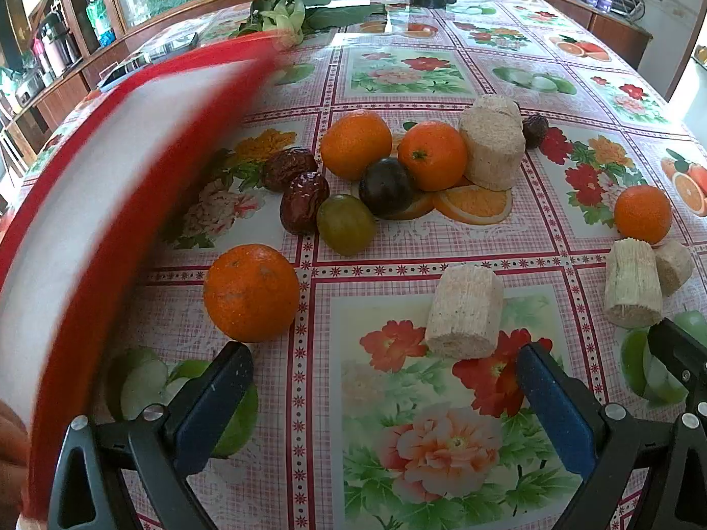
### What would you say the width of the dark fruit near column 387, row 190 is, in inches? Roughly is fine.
1 inch.

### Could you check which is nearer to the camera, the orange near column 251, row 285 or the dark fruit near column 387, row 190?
The orange.

